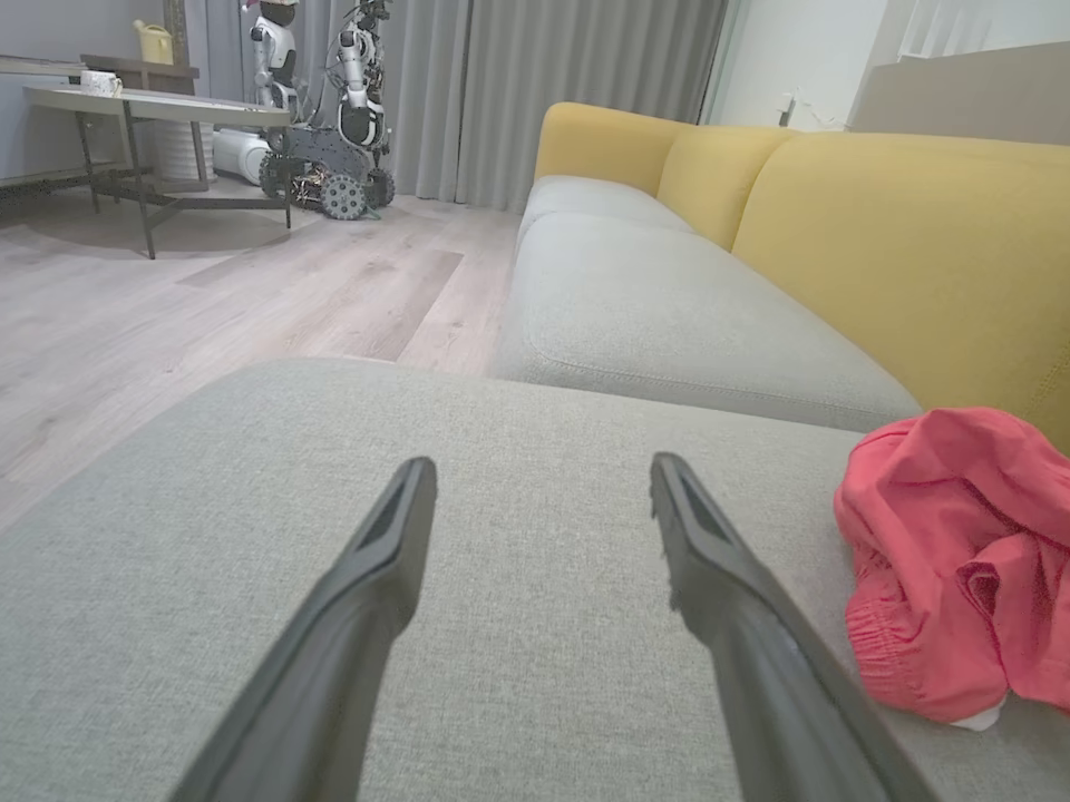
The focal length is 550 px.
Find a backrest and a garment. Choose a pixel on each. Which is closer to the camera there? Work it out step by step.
Backrest: pixel (1027, 269), depth ≈ 63.9 cm
Garment: pixel (1017, 597), depth ≈ 23.6 cm
Compare the depths: 23.6 < 63.9
Closer to the camera: garment
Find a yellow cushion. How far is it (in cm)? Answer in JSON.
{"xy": [720, 154], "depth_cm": 179.5}
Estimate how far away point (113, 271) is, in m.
1.556
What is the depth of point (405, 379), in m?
0.458
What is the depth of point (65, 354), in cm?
111.1
